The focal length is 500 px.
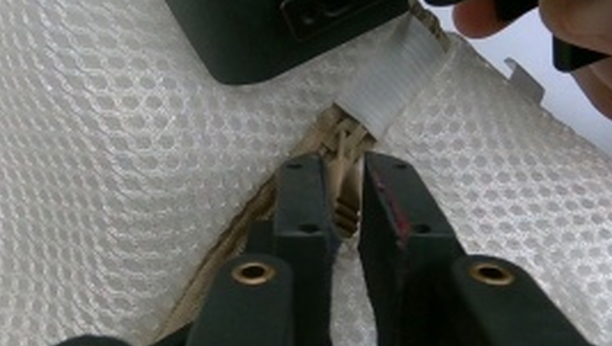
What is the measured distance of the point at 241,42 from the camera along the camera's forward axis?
0.088m

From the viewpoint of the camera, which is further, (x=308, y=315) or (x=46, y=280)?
(x=46, y=280)

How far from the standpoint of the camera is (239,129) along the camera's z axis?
10.7 cm

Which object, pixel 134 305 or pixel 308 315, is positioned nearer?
pixel 308 315

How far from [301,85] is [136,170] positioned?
0.040m

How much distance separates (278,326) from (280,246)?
0.64 inches

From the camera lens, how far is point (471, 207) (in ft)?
0.370

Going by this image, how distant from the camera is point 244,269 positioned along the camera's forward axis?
0.064 metres

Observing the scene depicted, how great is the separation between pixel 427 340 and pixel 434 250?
13mm

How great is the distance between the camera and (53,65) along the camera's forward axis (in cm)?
10.2

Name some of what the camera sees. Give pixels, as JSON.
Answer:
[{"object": "zip", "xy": [237, 230]}]

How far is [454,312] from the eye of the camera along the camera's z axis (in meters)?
0.061

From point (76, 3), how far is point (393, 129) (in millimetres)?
72

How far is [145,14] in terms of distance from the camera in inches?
3.89

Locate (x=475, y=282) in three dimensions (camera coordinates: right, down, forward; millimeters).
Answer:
(21, 13, 61)

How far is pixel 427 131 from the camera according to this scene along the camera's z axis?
0.374 ft

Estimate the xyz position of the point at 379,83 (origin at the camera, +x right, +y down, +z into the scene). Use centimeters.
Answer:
(1.6, -2.0, 11.0)
